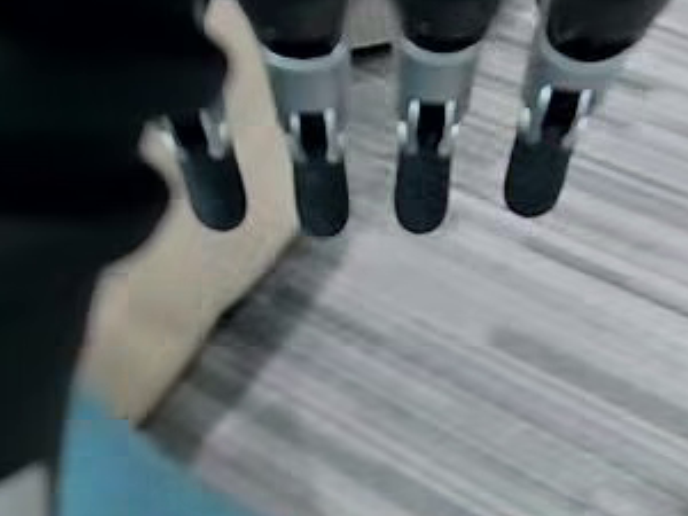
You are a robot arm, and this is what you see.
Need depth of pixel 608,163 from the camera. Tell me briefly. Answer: Approximately 84.0 cm.
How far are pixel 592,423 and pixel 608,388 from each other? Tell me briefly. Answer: Around 4.1 cm, point to point.
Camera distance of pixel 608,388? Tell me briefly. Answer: The camera is 67.7 cm from pixel 608,388.
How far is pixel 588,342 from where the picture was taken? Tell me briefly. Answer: Around 70.9 cm.
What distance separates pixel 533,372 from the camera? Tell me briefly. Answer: About 69.9 cm.
